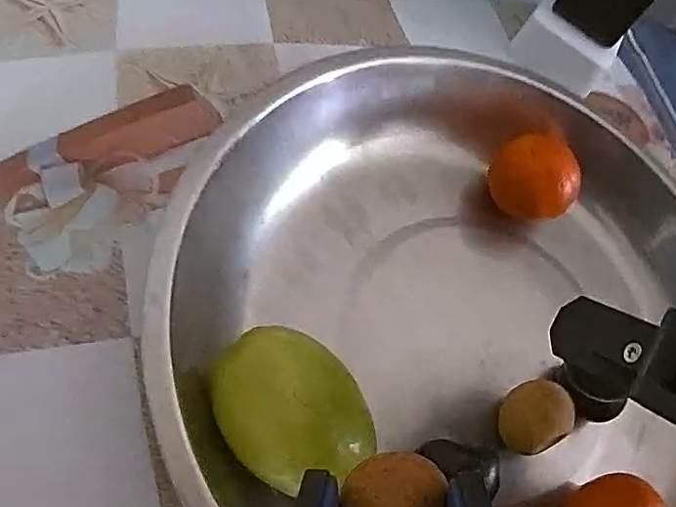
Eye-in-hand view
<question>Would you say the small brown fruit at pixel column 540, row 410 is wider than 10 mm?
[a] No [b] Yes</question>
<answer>b</answer>
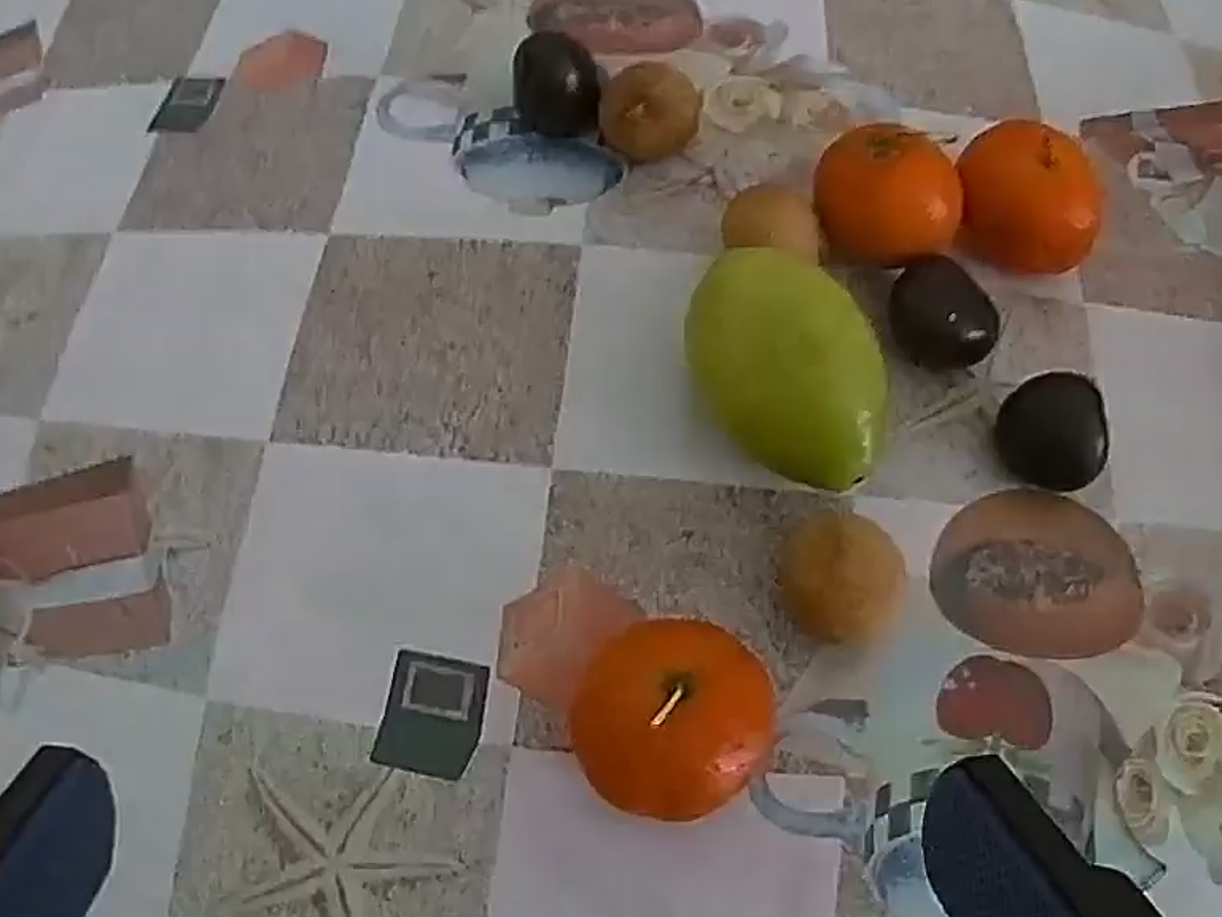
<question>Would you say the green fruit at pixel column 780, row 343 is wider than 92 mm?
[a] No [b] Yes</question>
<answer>a</answer>
